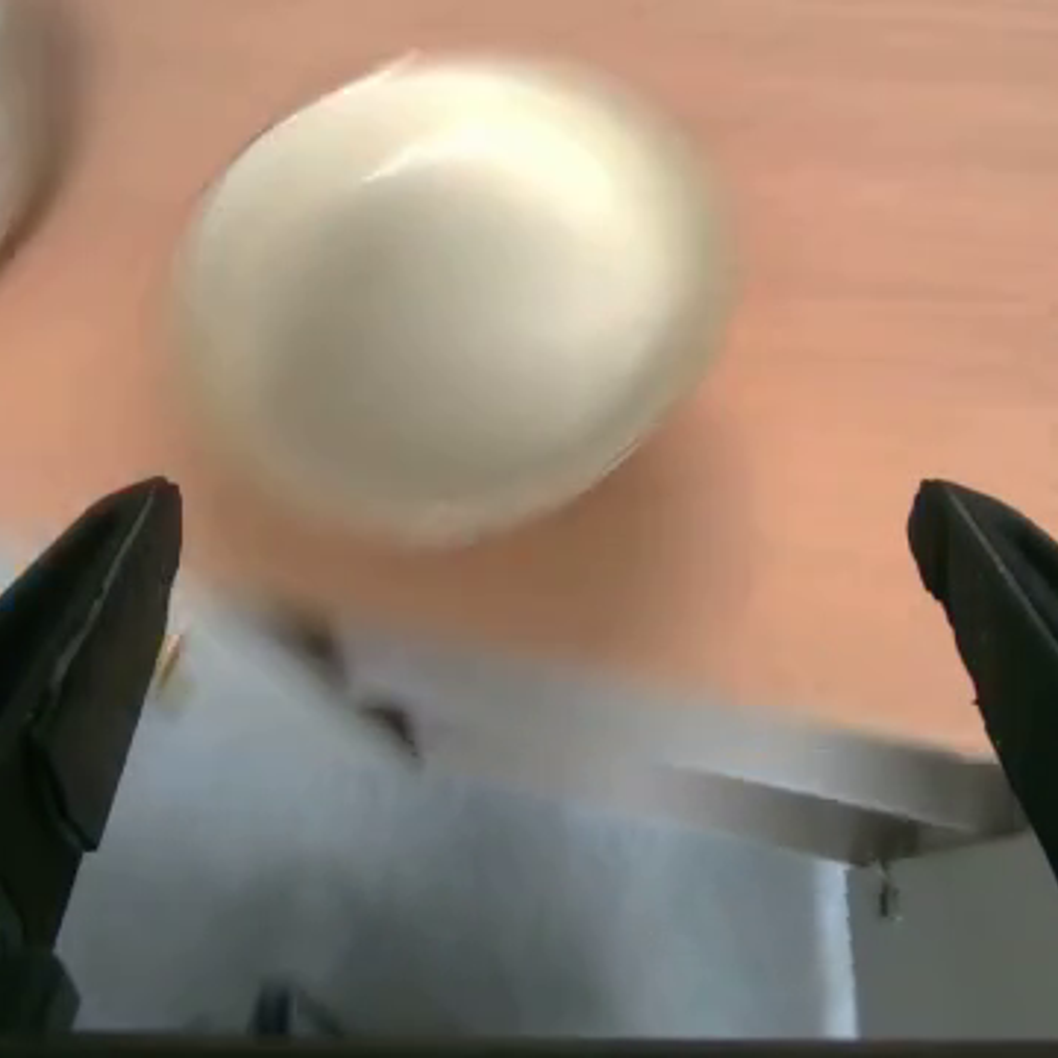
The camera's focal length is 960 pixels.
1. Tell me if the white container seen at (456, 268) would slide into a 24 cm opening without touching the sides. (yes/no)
Yes
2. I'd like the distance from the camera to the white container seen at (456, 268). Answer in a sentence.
In this image, the depth of the white container seen at (456, 268) is roughly 27.5 cm.
